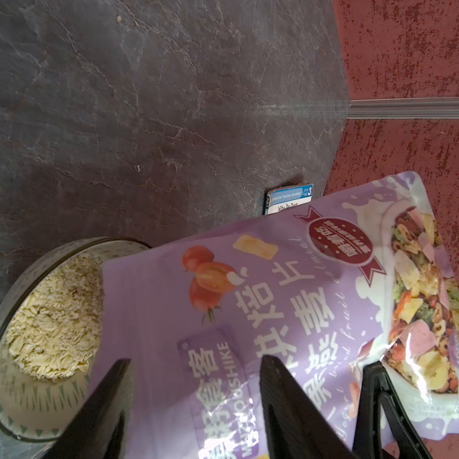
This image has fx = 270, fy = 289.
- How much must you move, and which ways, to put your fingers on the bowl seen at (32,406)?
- Left: 94 mm; down: 70 mm; forward: 29 mm
